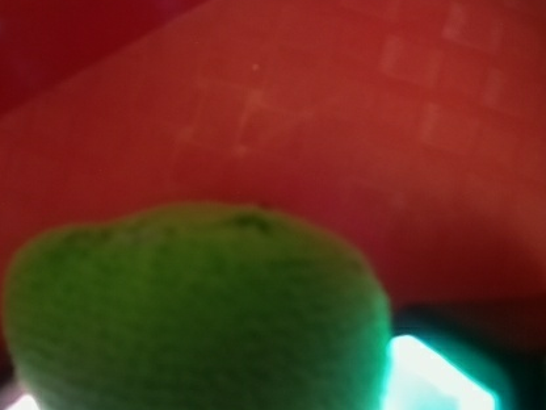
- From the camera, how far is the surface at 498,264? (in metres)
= 0.068
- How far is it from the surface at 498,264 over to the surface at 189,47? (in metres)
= 0.057
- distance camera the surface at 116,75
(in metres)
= 0.061
